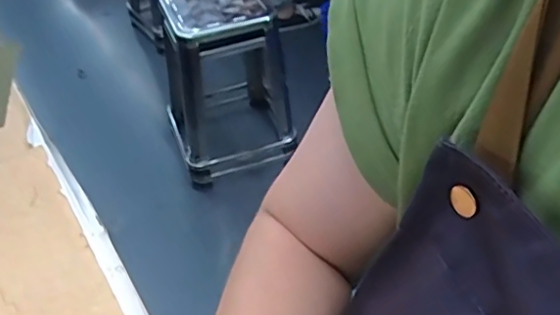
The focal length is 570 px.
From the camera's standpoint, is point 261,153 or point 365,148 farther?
point 261,153

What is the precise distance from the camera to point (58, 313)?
0.620m

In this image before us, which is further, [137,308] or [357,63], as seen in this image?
[137,308]

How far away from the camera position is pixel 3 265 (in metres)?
0.656

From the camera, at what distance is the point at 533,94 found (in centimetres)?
19.3

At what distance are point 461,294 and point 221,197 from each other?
1.571m

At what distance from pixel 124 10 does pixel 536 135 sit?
8.435 feet

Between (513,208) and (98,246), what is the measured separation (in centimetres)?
58.8

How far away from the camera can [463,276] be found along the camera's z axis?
209 millimetres

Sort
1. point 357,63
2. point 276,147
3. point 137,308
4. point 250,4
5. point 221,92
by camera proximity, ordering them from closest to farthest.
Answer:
point 357,63
point 137,308
point 250,4
point 276,147
point 221,92

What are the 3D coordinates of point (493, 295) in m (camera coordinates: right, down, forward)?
(0.073, 0.047, 0.198)

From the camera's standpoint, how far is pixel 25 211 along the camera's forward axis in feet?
2.365

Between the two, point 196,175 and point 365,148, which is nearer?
point 365,148

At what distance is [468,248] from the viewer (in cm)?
20.5

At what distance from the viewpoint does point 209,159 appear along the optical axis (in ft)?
5.588

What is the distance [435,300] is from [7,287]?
57.1 centimetres

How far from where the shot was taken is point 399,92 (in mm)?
240

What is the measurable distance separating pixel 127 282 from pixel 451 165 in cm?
51.3

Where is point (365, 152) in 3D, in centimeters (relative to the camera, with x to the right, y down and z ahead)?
(3.9, -0.2, 26.1)

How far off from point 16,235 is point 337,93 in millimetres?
571

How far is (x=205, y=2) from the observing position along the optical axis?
158.4cm

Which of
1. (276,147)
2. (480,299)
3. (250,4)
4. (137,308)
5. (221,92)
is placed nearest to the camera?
(480,299)

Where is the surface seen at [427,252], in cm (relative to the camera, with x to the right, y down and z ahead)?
(5.6, 3.7, 22.1)
